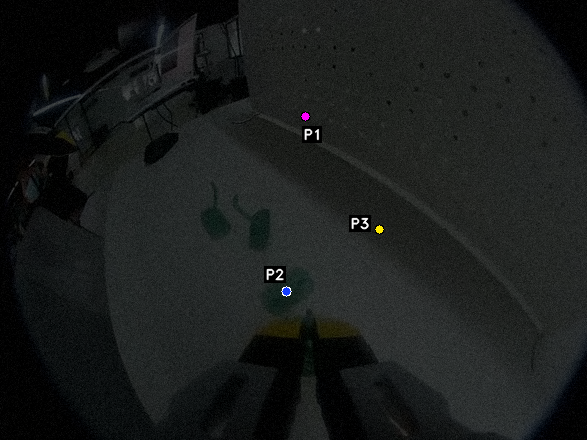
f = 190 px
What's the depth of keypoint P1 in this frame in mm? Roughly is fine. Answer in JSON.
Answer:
{"value_mm": 266}
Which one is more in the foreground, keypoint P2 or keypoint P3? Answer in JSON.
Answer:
{"value": "keypoint P2"}
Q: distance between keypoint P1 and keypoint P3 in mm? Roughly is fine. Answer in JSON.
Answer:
{"value_mm": 202}
